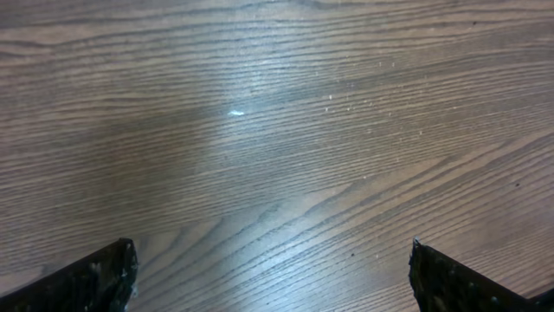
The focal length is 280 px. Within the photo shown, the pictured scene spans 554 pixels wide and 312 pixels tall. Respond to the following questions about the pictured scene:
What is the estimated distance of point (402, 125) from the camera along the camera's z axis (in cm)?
25.7

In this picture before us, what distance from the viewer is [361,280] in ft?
0.908

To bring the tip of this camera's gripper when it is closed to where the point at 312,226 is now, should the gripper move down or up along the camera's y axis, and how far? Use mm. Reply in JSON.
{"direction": "down", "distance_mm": 29}

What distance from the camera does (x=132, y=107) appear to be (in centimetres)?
20.3

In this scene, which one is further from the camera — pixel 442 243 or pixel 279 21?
pixel 442 243

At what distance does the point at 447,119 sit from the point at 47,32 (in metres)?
0.330

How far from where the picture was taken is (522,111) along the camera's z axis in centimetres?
28.8

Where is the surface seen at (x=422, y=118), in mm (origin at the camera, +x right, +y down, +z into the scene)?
(135, -36, 261)

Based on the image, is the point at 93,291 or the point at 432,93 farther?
the point at 432,93

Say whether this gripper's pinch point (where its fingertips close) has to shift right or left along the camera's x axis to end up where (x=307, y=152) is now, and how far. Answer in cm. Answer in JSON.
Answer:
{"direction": "right", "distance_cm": 2.6}

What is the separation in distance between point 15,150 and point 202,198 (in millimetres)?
130

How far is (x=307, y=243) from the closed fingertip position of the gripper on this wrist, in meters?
0.169

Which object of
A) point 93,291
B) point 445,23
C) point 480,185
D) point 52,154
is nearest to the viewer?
point 93,291

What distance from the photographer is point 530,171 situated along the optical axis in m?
0.305

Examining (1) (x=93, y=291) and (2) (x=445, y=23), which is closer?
(1) (x=93, y=291)

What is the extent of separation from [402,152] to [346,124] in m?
0.064

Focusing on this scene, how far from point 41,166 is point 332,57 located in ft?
0.763

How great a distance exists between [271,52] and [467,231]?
0.276 m

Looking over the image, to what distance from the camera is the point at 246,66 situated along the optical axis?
0.217 metres

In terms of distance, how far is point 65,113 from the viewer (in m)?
0.194

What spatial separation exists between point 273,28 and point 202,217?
0.524 ft

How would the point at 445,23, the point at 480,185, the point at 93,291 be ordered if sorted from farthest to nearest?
the point at 480,185 → the point at 445,23 → the point at 93,291

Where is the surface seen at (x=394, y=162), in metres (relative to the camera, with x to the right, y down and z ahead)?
(0.109, 0.006, 0.262)

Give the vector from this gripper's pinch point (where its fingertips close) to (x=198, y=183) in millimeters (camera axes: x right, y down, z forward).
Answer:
(-62, -12, 129)

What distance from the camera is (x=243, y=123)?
224 millimetres

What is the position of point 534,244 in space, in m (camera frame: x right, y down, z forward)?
(0.301, 0.103, 0.326)

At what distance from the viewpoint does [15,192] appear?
195mm
